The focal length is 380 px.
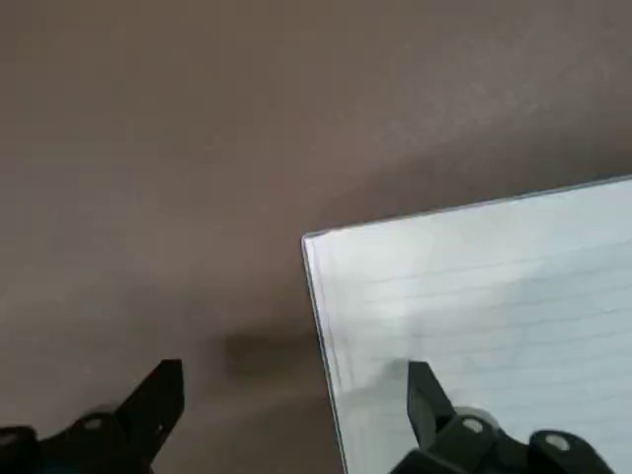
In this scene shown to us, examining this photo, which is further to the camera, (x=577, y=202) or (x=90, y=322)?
(x=90, y=322)

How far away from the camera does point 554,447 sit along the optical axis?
0.286 feet

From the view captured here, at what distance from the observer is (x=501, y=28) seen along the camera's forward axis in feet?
0.502

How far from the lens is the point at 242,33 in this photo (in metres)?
0.160

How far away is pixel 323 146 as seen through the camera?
0.161 metres

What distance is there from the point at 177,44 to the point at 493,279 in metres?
0.164

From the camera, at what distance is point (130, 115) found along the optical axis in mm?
166

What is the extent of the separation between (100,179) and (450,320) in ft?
0.532

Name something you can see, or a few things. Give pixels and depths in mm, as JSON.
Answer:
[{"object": "page", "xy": [493, 317], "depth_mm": 153}]

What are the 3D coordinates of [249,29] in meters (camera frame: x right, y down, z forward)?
(-0.029, -0.090, 0.160)

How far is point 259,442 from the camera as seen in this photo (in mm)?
169

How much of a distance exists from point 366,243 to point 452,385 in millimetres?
69

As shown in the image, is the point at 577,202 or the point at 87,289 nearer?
the point at 577,202

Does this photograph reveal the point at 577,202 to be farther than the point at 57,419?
No

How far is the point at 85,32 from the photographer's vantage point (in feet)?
0.541

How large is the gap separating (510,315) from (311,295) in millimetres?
81

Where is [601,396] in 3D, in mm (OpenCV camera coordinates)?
(114, 62, 153)

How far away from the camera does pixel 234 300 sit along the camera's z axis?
0.550 feet
